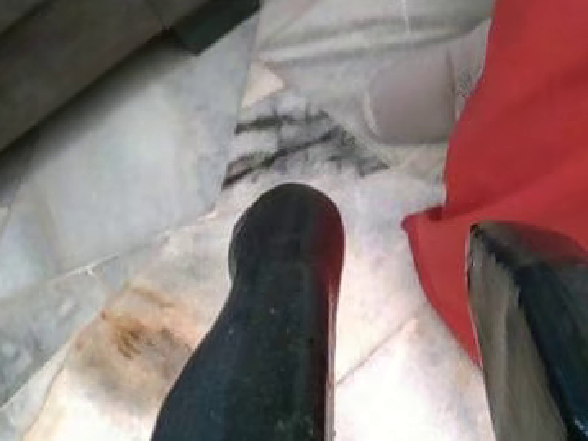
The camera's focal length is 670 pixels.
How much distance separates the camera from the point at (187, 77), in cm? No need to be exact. The point at (187, 77) sits about 90 centimetres away.
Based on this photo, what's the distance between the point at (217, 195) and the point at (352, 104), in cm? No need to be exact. Approximately 20 centimetres.
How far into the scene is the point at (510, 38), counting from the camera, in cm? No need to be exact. Depth: 38 centimetres.
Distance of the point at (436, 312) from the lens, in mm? 664 millimetres.
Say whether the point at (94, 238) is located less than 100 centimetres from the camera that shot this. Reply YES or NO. YES
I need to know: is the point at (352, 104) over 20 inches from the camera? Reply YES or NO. YES
